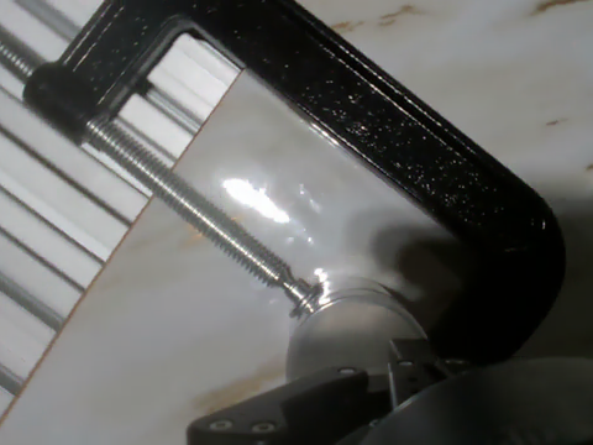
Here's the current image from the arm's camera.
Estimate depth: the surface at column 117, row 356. 325 mm
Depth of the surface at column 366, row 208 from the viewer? 320 mm
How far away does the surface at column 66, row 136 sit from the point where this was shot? 330 mm
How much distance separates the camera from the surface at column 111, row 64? 313 mm
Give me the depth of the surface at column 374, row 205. 320 mm
